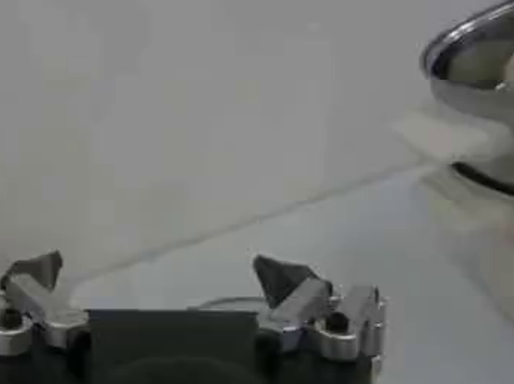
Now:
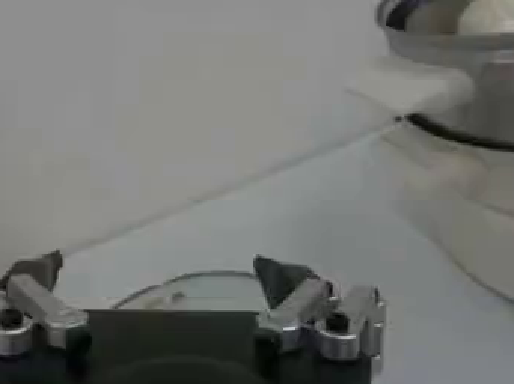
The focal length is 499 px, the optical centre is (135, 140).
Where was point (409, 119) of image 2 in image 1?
[454, 167]
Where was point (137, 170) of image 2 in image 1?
[180, 194]
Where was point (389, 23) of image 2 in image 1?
[434, 68]
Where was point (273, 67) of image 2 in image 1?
[318, 99]
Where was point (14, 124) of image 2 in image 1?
[65, 144]
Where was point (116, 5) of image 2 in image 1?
[167, 36]
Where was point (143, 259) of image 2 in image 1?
[183, 281]
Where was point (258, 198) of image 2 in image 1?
[298, 227]
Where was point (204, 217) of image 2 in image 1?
[244, 243]
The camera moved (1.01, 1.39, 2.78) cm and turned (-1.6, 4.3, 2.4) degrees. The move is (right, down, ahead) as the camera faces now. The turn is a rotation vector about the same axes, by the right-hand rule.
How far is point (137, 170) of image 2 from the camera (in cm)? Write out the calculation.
In image 1: (180, 194)
Lens distortion: small
Corrected for the turn = (180, 194) rotated by (1.6, -4.3, -2.4) degrees = (144, 179)
Shift in y = 179 - 170 = 9 px, too small to triangulate
Estimated depth ~ 69.1 cm
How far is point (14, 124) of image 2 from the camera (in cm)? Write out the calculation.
In image 1: (65, 144)
Lens distortion: small
Corrected for the turn = (65, 144) rotated by (1.6, -4.3, -2.4) degrees = (26, 134)
Shift in x = 26 - 14 = 12 px
Pixels from centre = 26 - 135 = -109 px
Depth = (focal length * move right - pixels from centre * move ahead) / shift = (499 * 1.01 - (-109) * 2.78) / 12 = (503.99 - (-303.02)) / 12 = 807.01 / 12 = 67.3 cm
